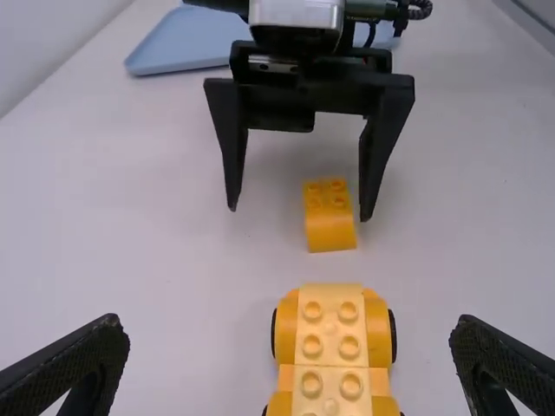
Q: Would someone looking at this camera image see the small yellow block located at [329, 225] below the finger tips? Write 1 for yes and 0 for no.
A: 0
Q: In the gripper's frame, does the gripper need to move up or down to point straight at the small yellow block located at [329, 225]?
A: down
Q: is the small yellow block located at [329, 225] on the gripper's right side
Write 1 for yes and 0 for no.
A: 1
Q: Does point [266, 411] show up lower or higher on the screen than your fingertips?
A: lower
